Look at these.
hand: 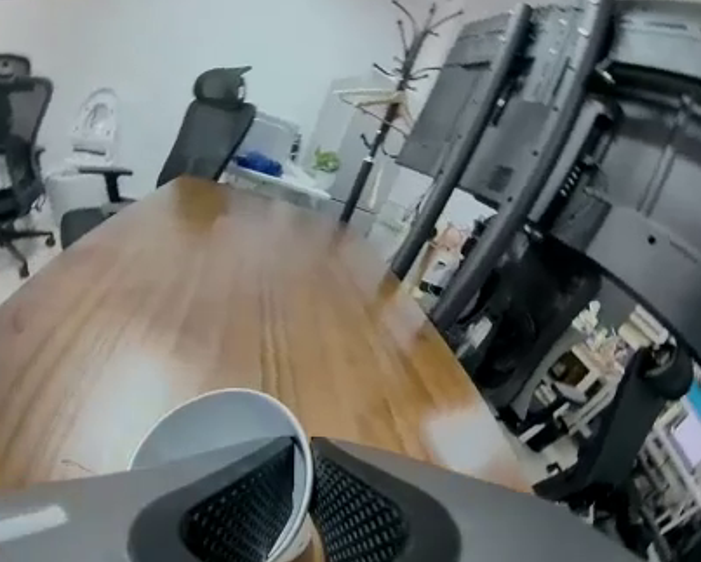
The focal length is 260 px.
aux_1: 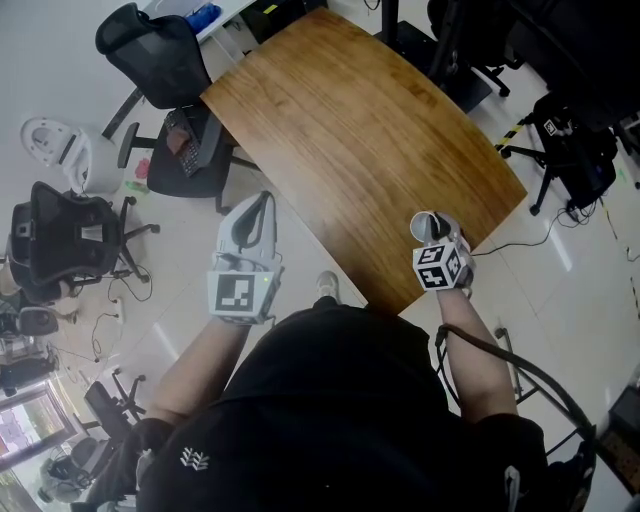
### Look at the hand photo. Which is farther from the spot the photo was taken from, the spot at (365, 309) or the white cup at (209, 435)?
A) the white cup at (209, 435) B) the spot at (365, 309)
B) the spot at (365, 309)

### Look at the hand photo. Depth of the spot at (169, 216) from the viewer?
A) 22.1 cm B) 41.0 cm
B) 41.0 cm

